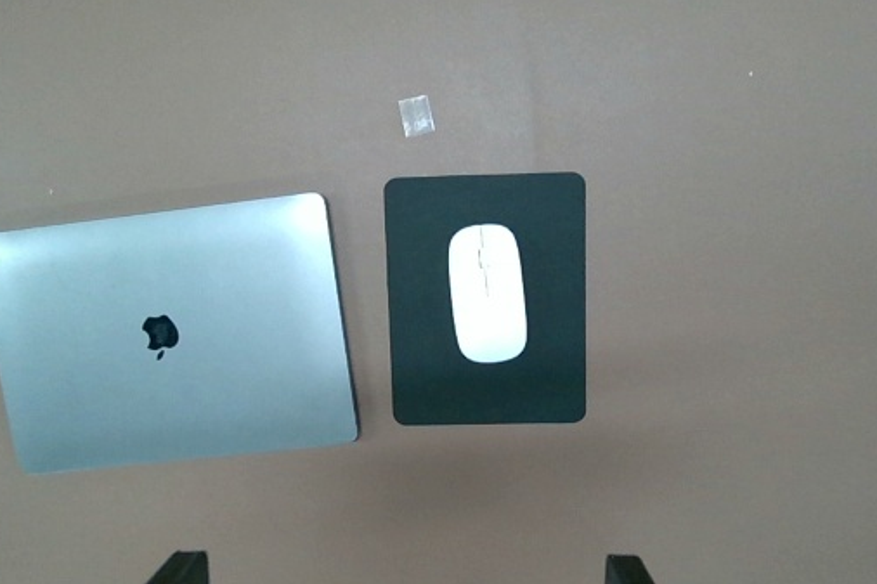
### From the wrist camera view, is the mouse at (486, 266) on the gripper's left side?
no

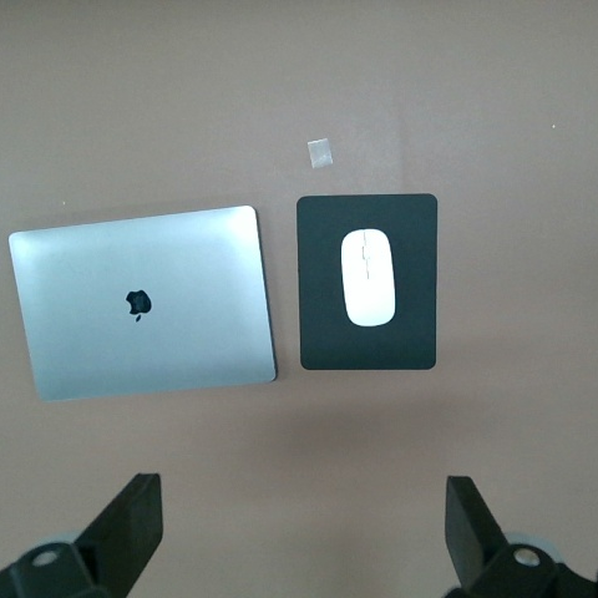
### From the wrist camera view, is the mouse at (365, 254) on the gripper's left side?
no

